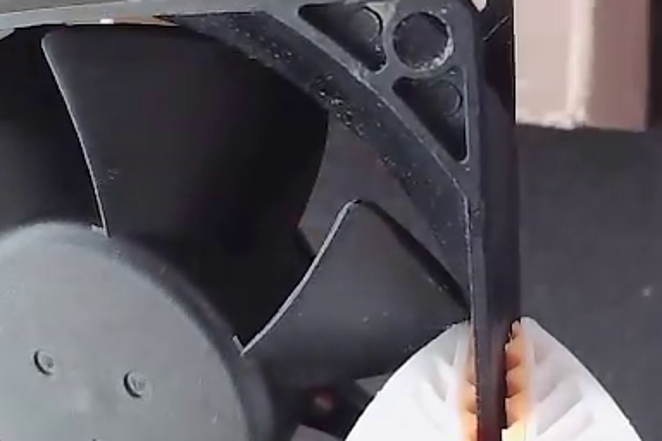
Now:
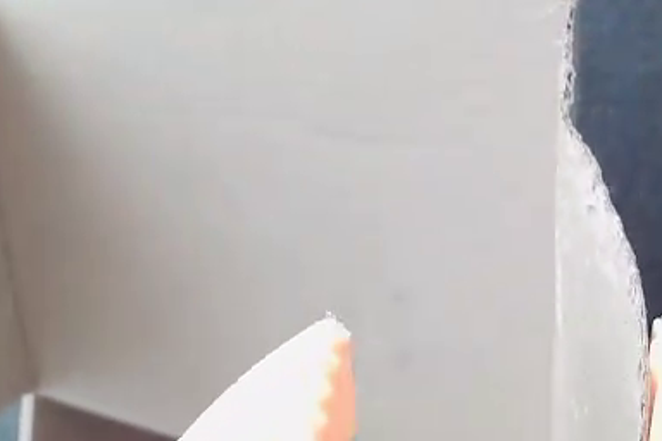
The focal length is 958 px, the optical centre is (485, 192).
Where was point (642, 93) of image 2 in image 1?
out of view
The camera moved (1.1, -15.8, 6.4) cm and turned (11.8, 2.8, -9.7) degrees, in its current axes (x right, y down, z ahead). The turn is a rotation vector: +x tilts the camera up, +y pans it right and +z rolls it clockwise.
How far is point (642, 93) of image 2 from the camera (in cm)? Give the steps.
Same point in image 1: out of view, so can't triangulate
Estimated depth ≈ 31.7 cm
